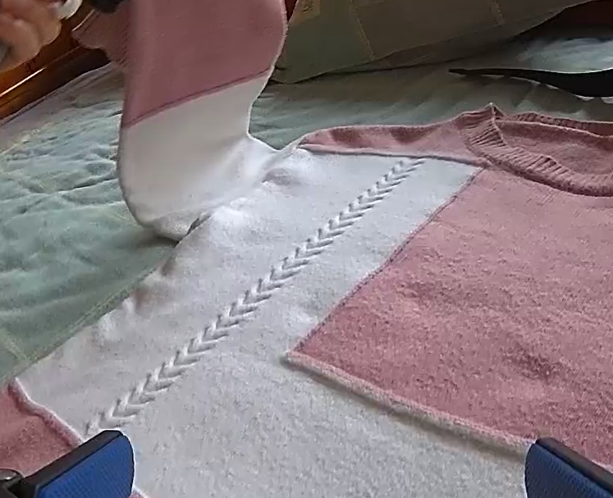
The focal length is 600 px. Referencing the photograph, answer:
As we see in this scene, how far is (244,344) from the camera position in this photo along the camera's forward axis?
1.016 feet

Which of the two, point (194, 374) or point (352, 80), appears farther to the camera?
point (352, 80)

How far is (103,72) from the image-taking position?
1282 mm

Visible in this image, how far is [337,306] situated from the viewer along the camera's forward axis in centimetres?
31.3

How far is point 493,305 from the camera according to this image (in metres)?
0.28

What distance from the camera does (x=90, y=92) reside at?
111.7 cm

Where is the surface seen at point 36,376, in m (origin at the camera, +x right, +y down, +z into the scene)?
(-0.167, 0.076, 0.343)

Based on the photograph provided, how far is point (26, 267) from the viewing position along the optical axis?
50.1cm

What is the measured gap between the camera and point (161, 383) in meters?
0.30

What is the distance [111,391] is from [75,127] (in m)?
0.70

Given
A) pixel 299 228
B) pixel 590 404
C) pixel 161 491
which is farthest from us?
pixel 299 228

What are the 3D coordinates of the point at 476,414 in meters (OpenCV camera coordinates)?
(0.067, 0.065, 0.227)

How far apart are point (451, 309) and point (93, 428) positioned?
18.7 centimetres

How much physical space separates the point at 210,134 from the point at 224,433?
245mm

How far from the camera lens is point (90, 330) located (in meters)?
0.37

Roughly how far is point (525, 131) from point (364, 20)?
0.31 metres

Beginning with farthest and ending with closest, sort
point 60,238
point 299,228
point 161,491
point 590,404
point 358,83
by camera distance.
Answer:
1. point 358,83
2. point 60,238
3. point 299,228
4. point 161,491
5. point 590,404

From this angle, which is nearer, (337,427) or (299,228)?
(337,427)

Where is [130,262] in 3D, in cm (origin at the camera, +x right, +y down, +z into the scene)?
(-13.1, 0.9, 44.3)

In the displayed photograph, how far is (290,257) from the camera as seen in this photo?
1.214 feet

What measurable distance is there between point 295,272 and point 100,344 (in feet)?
0.42

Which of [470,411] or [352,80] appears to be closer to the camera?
[470,411]

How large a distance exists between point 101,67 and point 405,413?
1320 millimetres
